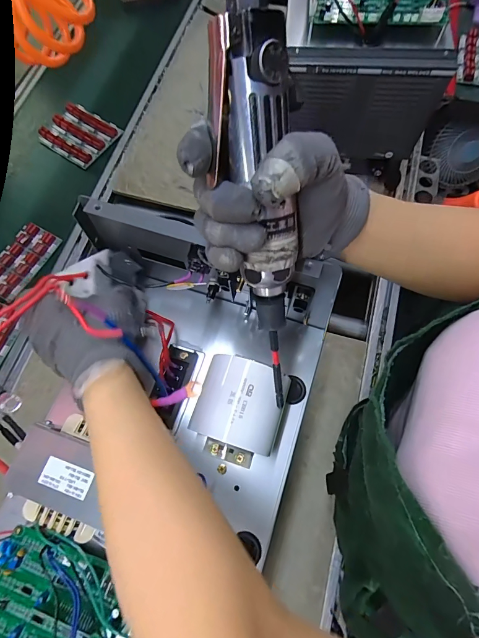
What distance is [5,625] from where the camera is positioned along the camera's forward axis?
29.5 cm

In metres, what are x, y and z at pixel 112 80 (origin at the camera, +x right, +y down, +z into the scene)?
(-0.419, -0.790, 1.146)

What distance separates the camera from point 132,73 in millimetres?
1137

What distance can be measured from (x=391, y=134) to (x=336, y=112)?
4.57 inches

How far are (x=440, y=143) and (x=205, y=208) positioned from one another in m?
1.019

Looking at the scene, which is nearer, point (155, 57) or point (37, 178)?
point (37, 178)

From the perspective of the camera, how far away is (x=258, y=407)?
292mm

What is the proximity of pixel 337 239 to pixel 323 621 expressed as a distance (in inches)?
22.24

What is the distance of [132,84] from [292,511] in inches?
52.63

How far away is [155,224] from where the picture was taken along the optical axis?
0.935ft

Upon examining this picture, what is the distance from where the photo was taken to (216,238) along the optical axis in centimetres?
21.2

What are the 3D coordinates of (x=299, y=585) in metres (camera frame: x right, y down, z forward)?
(0.090, 0.398, 0.517)

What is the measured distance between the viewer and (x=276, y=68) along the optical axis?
17.5 cm

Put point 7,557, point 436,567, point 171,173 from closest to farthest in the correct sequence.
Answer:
point 436,567, point 7,557, point 171,173

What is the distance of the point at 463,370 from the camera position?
21.6cm

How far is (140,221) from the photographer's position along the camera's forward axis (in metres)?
0.284

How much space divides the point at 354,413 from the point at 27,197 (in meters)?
0.895

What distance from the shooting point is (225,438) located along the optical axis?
10.98 inches

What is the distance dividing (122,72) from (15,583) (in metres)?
1.341

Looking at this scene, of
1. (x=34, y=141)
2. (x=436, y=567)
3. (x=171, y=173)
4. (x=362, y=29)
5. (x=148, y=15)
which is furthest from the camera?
(x=148, y=15)

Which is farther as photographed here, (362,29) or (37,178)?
(37,178)

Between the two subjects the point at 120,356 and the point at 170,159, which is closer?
the point at 120,356

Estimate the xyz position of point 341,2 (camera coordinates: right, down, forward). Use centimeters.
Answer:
(15.3, -47.4, 51.7)
